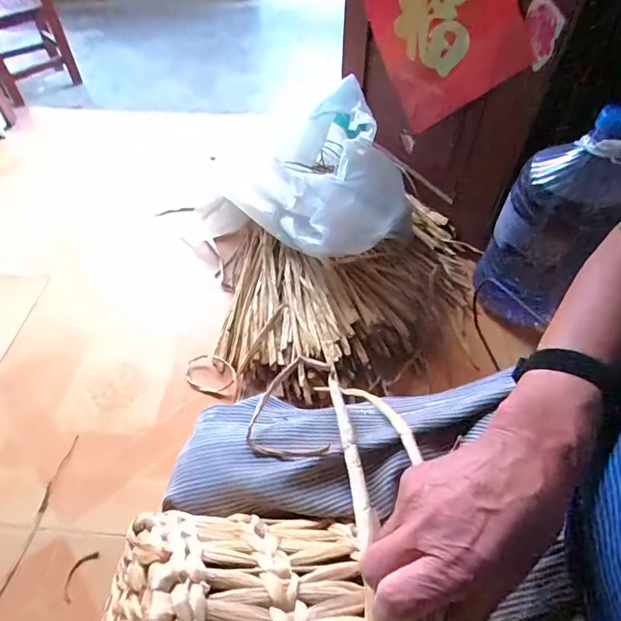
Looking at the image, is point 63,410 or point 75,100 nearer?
point 63,410

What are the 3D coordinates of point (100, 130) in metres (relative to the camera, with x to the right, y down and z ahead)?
(-0.798, -0.684, 1.635)

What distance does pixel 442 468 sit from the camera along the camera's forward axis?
0.959 feet

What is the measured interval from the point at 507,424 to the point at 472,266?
904 millimetres

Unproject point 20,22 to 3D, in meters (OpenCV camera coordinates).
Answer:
(-1.175, -1.168, 1.732)

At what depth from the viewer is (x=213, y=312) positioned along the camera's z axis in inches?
43.14

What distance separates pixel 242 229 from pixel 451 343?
61.7cm

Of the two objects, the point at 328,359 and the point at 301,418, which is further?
the point at 328,359

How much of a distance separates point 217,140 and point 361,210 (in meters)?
0.76

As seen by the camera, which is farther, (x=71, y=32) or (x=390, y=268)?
(x=71, y=32)

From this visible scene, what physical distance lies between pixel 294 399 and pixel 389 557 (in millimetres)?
674

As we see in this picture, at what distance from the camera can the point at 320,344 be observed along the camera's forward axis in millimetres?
912

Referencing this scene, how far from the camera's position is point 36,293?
3.749 ft

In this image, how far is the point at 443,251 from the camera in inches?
46.50

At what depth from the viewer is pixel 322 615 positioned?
11.01 inches

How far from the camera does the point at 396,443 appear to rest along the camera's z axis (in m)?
0.40

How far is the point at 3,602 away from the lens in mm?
716

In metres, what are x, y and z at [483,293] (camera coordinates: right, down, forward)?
(0.415, -0.042, 1.049)

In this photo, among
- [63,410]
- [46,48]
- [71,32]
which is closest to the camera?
[63,410]

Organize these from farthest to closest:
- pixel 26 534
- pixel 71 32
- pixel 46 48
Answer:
1. pixel 71 32
2. pixel 46 48
3. pixel 26 534

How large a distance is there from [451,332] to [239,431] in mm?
731

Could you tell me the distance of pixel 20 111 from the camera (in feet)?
5.45

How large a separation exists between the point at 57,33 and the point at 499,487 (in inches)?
86.15
